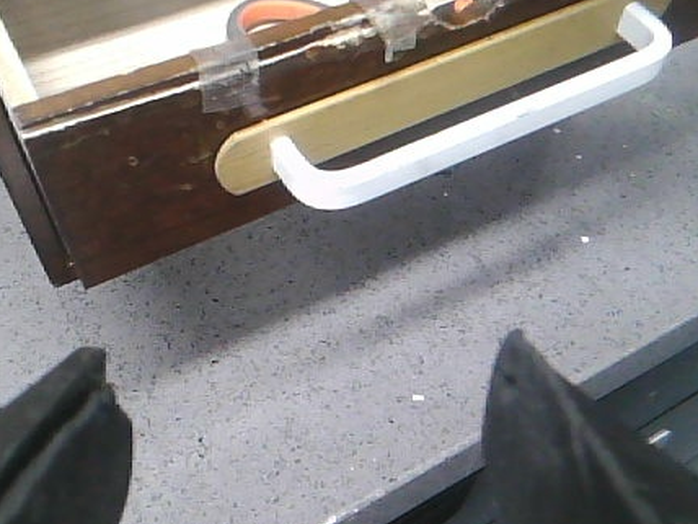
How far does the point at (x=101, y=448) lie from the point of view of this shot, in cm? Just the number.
10.2
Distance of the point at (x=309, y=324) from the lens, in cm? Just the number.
41.1
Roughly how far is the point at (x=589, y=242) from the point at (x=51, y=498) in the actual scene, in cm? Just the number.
39.3
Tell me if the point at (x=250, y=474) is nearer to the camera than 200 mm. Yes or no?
No
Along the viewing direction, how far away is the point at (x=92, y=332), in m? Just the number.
0.408
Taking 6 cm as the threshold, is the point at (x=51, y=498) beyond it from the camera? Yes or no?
Yes
